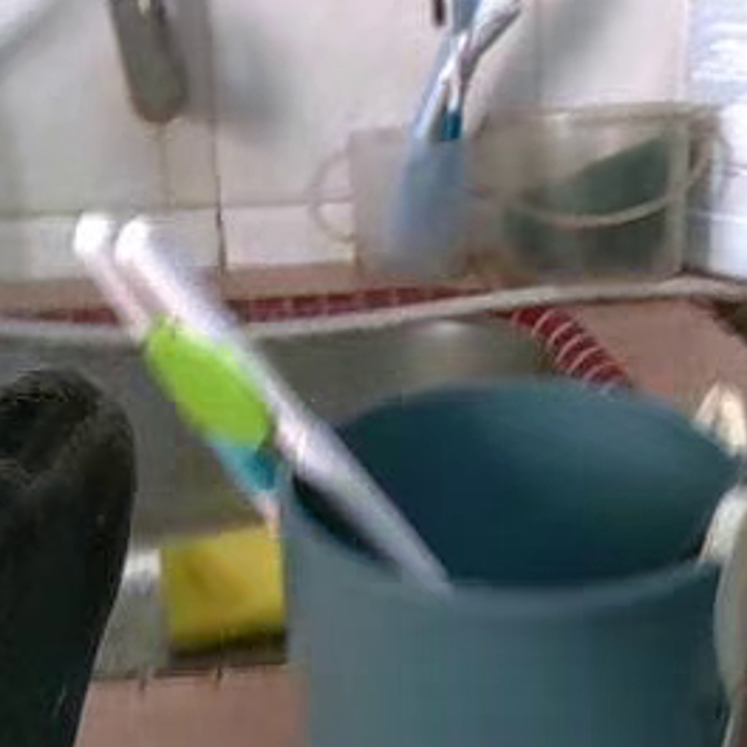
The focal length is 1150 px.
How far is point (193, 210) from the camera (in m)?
0.66
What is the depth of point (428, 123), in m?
0.60
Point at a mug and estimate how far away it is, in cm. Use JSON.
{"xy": [530, 700], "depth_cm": 16.8}
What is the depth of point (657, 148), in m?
0.58
